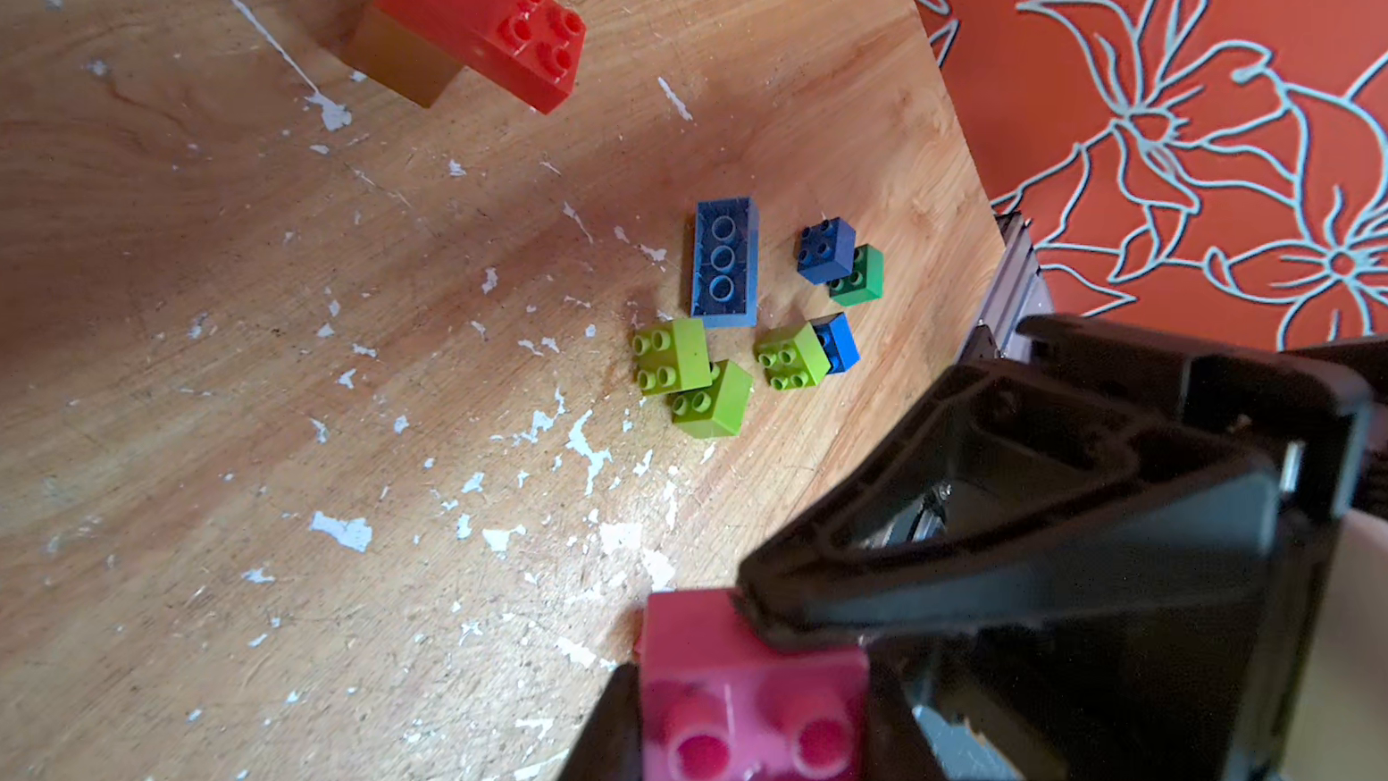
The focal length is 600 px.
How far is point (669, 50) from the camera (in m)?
0.345
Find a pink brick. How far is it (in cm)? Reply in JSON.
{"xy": [750, 716], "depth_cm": 8.2}
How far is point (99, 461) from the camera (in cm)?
16.7
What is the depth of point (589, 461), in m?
0.274
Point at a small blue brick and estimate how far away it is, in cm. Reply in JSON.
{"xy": [726, 221], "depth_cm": 32.7}
